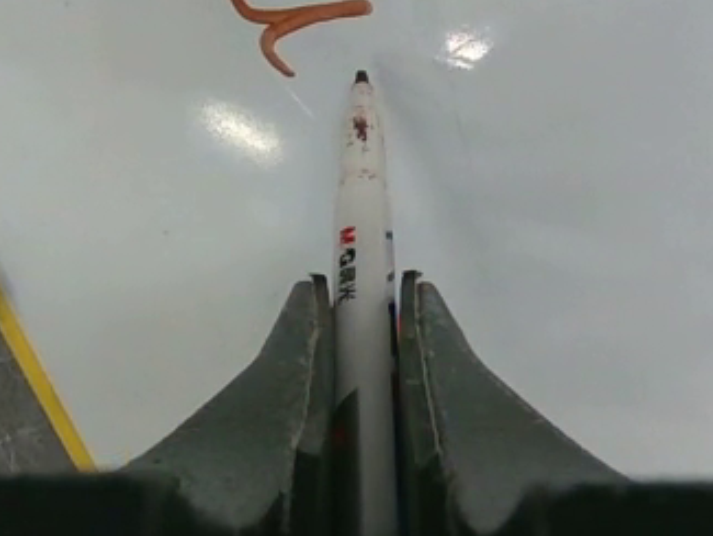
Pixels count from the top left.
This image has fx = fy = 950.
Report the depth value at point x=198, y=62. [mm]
204 mm
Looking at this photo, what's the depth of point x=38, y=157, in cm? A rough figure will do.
23 cm
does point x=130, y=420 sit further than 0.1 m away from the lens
yes
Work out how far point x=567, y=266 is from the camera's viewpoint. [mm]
198 mm
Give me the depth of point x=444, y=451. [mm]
81 mm
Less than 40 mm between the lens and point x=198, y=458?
no
